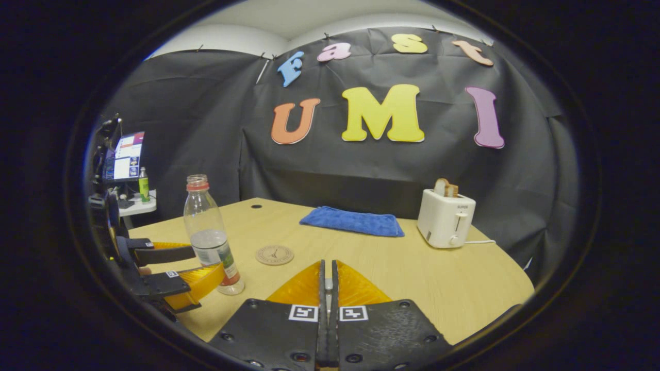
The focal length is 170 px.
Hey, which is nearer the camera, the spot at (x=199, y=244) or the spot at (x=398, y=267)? The spot at (x=199, y=244)
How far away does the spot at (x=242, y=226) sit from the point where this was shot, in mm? 528mm
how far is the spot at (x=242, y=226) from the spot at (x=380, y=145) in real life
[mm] 655mm
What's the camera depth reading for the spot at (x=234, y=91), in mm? 968mm
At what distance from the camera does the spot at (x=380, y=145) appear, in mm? 661mm
